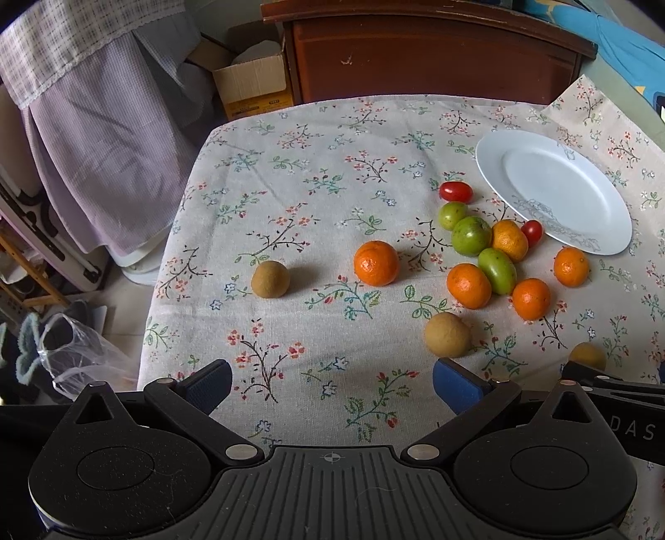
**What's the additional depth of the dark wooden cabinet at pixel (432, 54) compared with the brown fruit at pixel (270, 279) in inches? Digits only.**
4.2

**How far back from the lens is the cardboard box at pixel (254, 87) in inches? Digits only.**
17.5

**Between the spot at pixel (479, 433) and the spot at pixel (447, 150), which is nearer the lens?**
spot at pixel (479, 433)

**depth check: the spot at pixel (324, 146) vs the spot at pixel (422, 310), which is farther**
spot at pixel (324, 146)

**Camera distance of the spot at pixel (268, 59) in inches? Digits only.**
16.2

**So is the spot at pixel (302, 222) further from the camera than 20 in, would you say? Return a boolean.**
False

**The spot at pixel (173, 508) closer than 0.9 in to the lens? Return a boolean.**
False

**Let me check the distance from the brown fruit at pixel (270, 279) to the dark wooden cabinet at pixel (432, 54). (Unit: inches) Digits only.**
14.5

